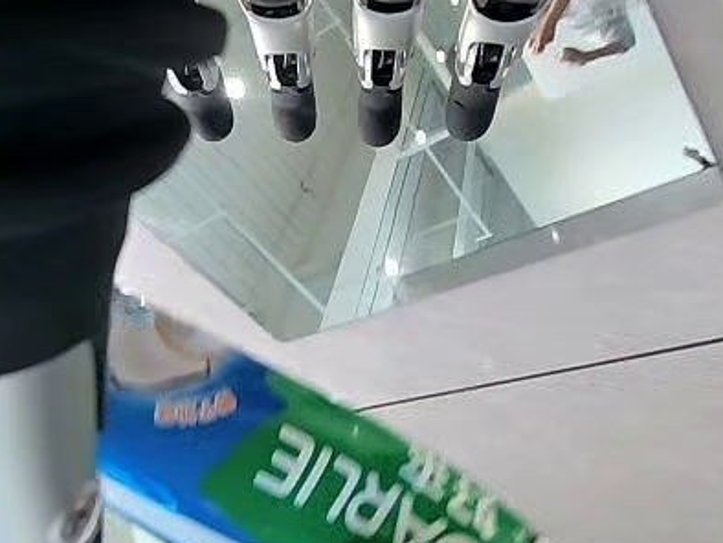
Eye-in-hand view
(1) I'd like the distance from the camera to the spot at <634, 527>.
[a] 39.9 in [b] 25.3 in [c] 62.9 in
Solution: a
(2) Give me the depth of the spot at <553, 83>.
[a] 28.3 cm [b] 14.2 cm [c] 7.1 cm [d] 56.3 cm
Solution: d
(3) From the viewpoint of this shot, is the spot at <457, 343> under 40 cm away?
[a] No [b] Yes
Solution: a
